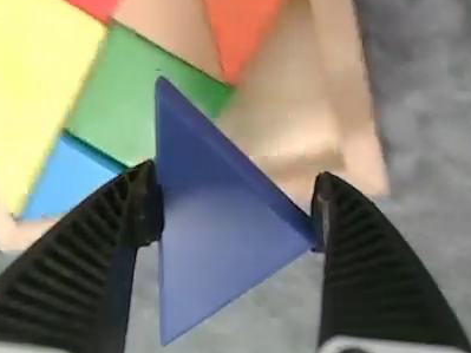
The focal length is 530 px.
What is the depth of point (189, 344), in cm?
18.2
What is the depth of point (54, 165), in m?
0.16
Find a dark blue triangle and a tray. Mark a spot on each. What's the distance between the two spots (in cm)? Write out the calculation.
Dark blue triangle: pixel (217, 229), depth ≈ 12.2 cm
Tray: pixel (339, 40), depth ≈ 13.3 cm
Gap across the image ≈ 5.4 cm
Depth gap = 13.3 - 12.2 = 1.1 cm
Distance = √(gap across the image² + depth gap²) = √(5.4² + 1.1²) = 5.5 cm
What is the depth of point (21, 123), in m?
0.15
